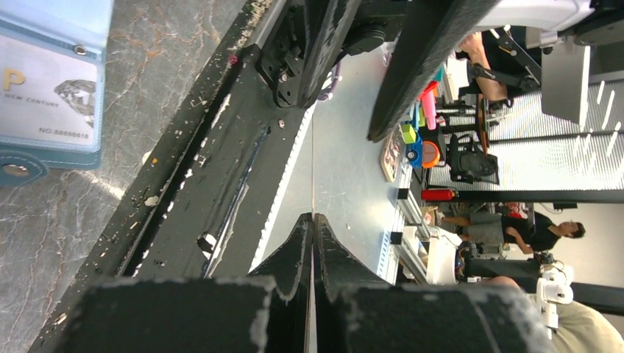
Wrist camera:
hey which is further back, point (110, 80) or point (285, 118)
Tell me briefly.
Probably point (285, 118).
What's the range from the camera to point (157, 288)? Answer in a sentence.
It's 3.3 centimeters away.
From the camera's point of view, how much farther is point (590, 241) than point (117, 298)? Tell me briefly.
345.6 centimeters behind.
